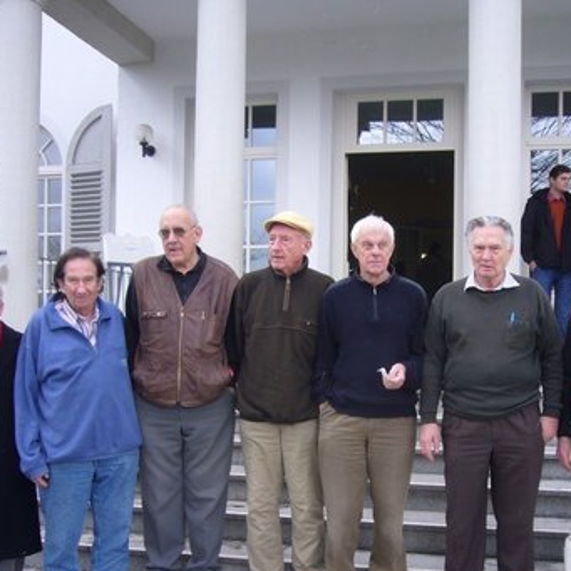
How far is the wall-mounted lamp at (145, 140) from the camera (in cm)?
743.4
